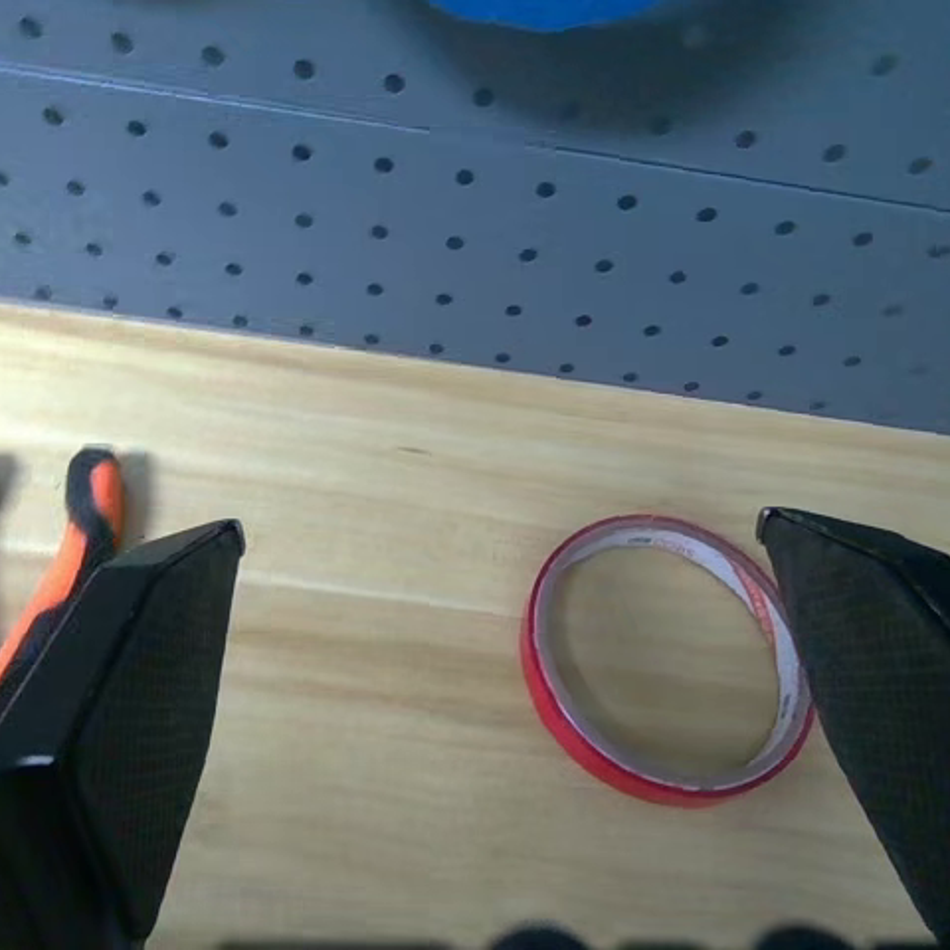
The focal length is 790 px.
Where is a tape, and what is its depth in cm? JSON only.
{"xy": [624, 770], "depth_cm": 20.4}
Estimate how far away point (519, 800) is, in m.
0.206
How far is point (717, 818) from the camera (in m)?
0.208
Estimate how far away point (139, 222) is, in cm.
24.9
